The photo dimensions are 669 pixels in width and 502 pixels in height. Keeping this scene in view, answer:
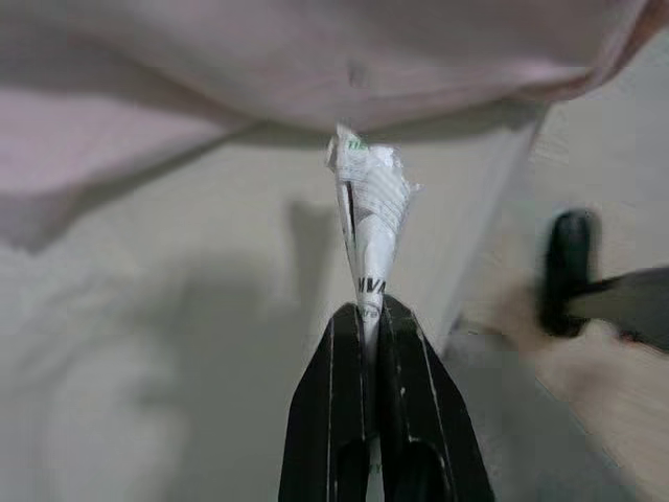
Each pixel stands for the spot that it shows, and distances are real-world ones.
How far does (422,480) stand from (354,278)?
1.70 inches

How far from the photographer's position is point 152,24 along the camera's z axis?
0.17 m

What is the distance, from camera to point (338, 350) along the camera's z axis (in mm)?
80

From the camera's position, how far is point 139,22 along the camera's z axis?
17.1cm

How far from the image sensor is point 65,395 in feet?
0.73

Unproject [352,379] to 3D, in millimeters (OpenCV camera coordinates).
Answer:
(3, 22, 74)

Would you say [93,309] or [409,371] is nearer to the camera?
[409,371]

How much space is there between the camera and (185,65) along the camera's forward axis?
0.623ft

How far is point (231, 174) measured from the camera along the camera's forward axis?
211 millimetres

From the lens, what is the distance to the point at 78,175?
8.05 inches

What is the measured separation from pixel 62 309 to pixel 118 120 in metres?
0.10

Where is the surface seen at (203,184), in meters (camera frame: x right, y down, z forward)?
(-0.067, -0.033, 0.211)

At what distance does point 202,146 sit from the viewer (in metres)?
0.21

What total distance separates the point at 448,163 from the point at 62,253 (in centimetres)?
20.1

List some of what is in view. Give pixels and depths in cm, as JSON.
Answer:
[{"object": "pink pillow", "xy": [315, 53], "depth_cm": 19.7}, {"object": "crumpled printed wrapper", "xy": [368, 204], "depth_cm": 10.6}]

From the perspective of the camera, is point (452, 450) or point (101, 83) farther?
point (101, 83)
